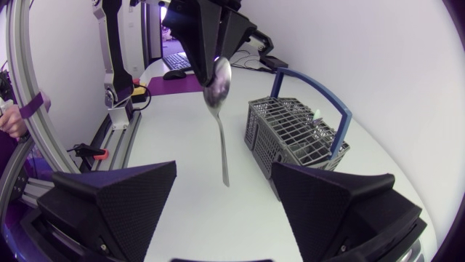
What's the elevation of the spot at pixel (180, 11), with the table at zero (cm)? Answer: around 31.0 centimetres
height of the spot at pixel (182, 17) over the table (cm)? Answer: around 30.5 centimetres
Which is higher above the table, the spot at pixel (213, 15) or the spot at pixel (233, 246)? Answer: the spot at pixel (213, 15)
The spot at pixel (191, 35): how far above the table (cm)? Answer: around 28.7 centimetres
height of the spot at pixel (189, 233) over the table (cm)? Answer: around 0.0 centimetres
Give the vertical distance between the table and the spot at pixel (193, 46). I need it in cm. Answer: around 27.8 centimetres
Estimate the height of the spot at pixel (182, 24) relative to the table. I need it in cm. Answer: around 29.7 centimetres
